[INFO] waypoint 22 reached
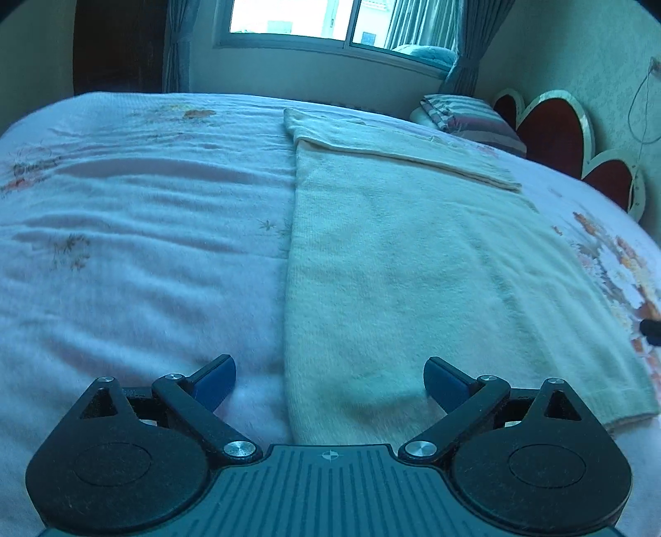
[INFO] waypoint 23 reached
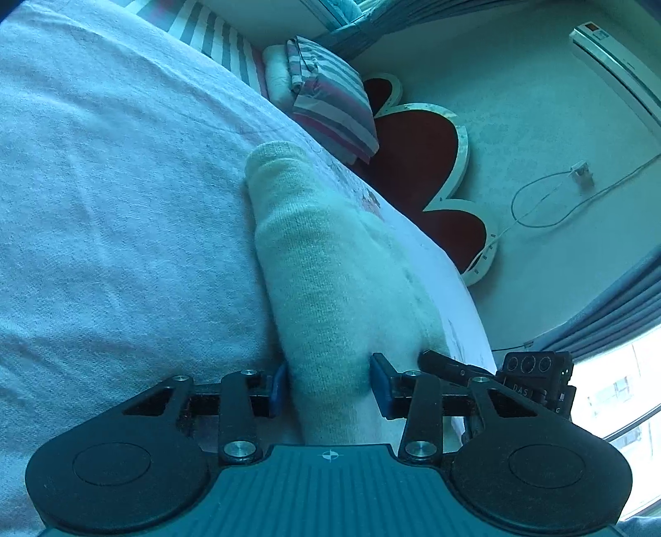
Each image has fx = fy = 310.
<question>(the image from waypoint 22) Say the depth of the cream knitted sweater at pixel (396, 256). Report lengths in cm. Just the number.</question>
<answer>24.6</answer>
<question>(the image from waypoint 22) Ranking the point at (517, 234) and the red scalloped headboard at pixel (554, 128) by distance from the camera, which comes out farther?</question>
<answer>red scalloped headboard at pixel (554, 128)</answer>
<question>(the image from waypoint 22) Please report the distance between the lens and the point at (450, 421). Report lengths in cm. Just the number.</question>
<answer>7.3</answer>
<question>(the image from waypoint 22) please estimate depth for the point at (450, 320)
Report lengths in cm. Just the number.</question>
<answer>20.4</answer>
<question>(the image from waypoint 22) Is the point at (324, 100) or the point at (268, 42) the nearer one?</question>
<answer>point at (268, 42)</answer>
